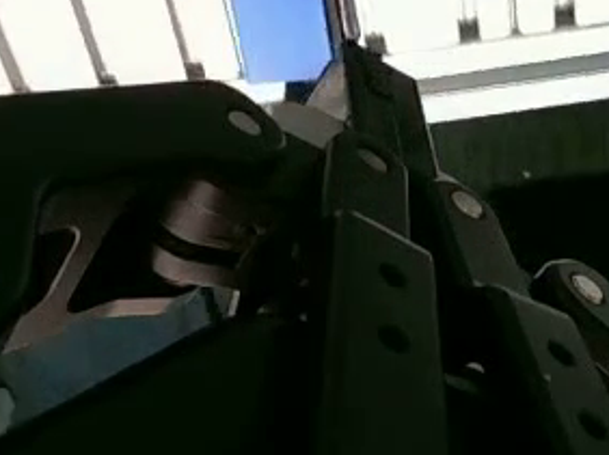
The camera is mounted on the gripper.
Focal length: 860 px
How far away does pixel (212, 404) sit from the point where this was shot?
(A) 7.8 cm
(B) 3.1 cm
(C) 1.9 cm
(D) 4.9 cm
A
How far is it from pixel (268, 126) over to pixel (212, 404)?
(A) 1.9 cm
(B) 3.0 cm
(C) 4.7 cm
C
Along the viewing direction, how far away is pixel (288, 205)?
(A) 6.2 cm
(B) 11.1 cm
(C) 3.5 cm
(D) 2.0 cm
B
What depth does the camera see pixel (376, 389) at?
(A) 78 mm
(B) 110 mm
A
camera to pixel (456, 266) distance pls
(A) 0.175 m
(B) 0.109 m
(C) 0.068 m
B
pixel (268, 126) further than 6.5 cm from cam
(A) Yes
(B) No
A
